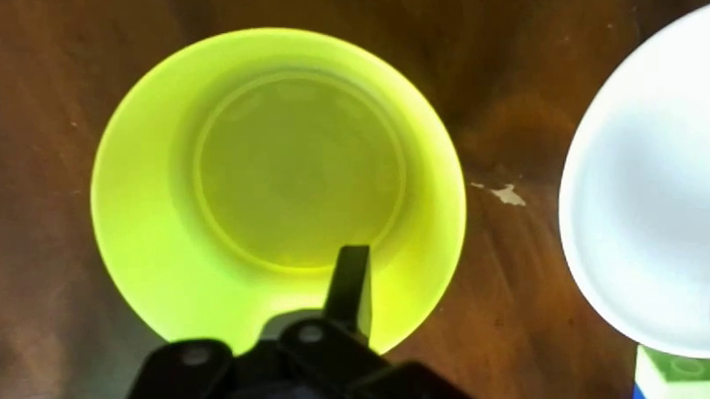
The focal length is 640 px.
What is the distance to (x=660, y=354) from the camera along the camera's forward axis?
10.50 inches

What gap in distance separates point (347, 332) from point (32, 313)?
0.684 feet

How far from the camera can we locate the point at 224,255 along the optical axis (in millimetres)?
263

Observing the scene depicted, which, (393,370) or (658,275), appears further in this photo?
(658,275)

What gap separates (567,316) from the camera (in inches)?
10.77

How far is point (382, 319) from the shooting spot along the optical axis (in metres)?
0.23

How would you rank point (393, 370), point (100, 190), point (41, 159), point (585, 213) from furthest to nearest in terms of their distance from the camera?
point (41, 159), point (585, 213), point (100, 190), point (393, 370)

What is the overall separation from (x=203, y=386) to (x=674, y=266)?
0.21 meters

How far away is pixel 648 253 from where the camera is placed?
0.811 feet

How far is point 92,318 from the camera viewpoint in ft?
0.92

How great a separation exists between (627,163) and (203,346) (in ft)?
0.61

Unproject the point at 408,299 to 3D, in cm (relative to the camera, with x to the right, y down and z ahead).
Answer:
(1.9, 3.6, 22.9)

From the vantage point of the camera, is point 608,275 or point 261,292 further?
point 261,292

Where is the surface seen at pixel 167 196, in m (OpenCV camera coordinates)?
(-0.069, -0.001, 0.247)

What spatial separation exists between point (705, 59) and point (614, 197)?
0.195 ft

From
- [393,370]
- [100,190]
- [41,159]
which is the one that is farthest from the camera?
[41,159]

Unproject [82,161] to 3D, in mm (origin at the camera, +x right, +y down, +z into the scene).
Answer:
(-103, -15, 258)

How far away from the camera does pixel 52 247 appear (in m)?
0.27

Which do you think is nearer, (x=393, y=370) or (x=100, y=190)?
(x=393, y=370)

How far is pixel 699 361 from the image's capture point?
0.848 feet

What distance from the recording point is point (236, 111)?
248 mm

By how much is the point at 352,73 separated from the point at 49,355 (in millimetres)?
176
